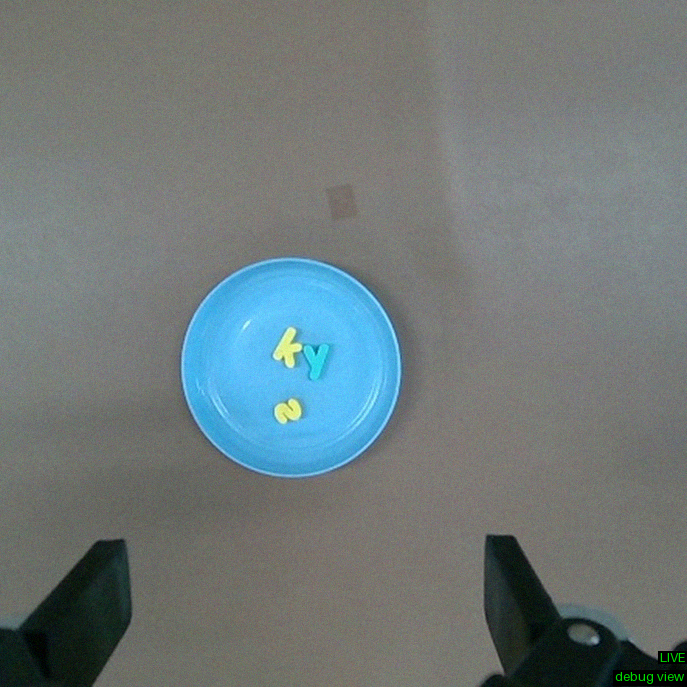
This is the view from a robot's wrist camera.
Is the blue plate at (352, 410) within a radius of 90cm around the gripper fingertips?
yes

